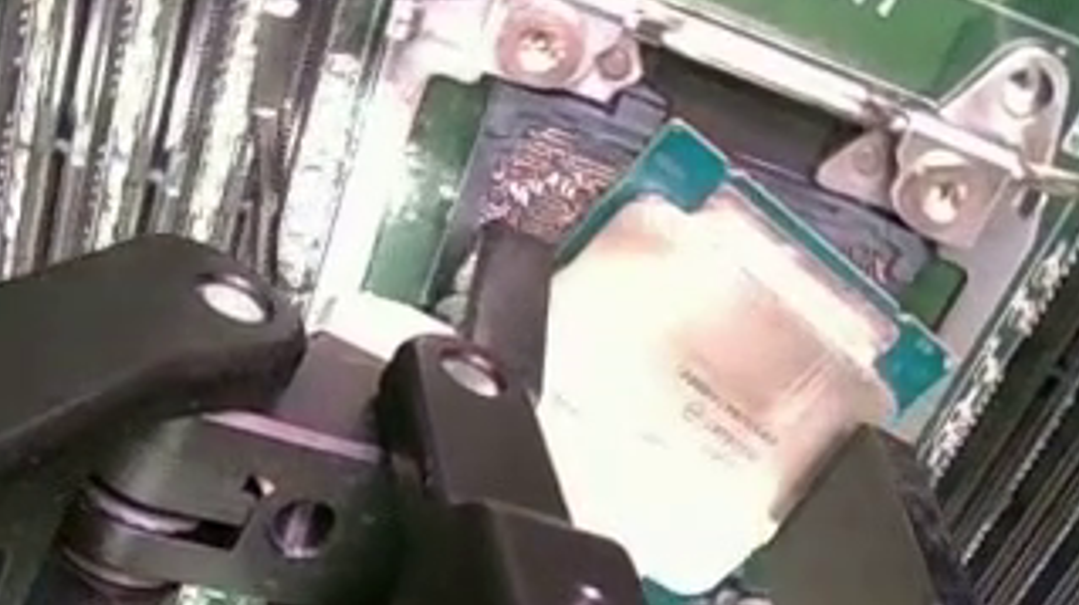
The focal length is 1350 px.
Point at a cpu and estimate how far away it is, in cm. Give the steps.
Position in the image: (728, 346)
Opposite edges: (569, 259), (810, 471)
Size in the image = sqrt((810 - 569)**2 + (471 - 259)**2) = 321 px
Physical size ~ 3.7 cm
Depth = focal length * physical size / size in the image = 1350 * 3.7 / 321 = 15.6 cm
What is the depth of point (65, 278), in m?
0.10
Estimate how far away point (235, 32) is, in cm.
13.9
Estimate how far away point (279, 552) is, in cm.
10.6
